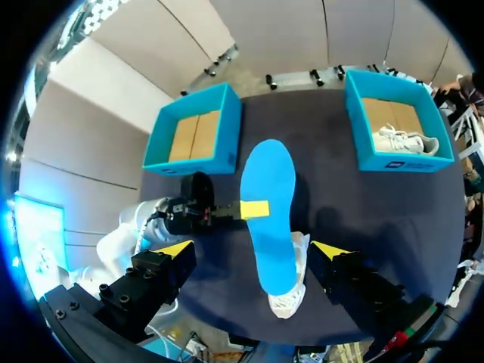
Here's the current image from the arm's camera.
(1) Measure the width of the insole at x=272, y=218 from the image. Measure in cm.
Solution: In reality, the insole at x=272, y=218 is 6.8 centimeters wide.
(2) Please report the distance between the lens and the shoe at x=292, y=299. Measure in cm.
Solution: The shoe at x=292, y=299 sits 31.8 centimeters from the camera.
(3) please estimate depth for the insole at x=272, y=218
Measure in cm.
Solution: The z-distance from the camera to the insole at x=272, y=218 is 22.4 centimeters.
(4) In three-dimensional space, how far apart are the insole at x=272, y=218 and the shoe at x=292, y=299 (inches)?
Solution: Measured in 3D, the distance from the insole at x=272, y=218 to the shoe at x=292, y=299 is 10.5 inches.
